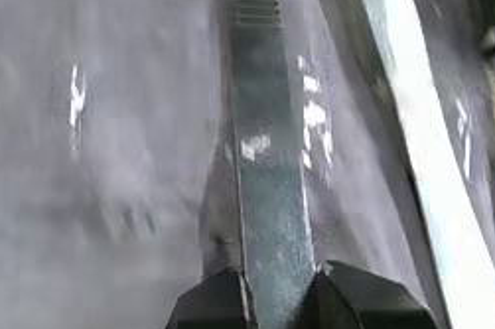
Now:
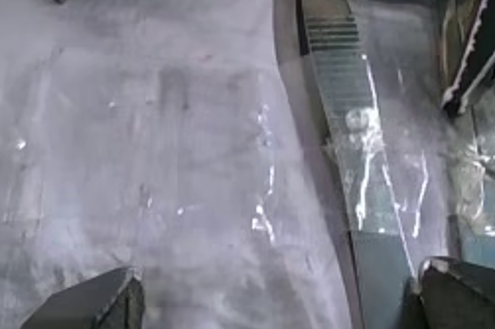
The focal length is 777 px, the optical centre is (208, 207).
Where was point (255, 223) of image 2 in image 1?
[311, 161]
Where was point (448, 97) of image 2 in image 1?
[489, 44]
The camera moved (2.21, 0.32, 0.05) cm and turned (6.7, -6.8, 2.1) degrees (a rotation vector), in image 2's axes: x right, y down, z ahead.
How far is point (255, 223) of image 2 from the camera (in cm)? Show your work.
Same point in image 1: (311, 161)
Lens distortion: small
Without the rotation = (311, 161) rotated by (-6.7, 6.8, -2.1) degrees = (407, 246)
Parallax in x = 407 - 255 = 152 px
Pixels from centre = 407 - 208 = 199 px
Depth = (focal length * move right - pixels from centre * move ahead) / parallax = (777 * 2.21 - 199 * 0.05) / 152 = (1717.17 - 9.95) / 152 = 1707.22 / 152 = 11.2 cm
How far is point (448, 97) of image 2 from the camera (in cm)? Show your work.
Same point in image 1: (489, 44)
Lens distortion: small
Without the rotation = (489, 44) rotated by (-6.7, 6.8, -2.1) degrees = (587, 119)
Parallax in x = 587 - 448 = 139 px
Pixels from centre = 587 - 208 = 379 px
Depth = (focal length * move right - pixels from centre * move ahead) / parallax = (777 * 2.21 - 379 * 0.05) / 139 = (1717.17 - 18.95) / 139 = 1698.22 / 139 = 12.2 cm
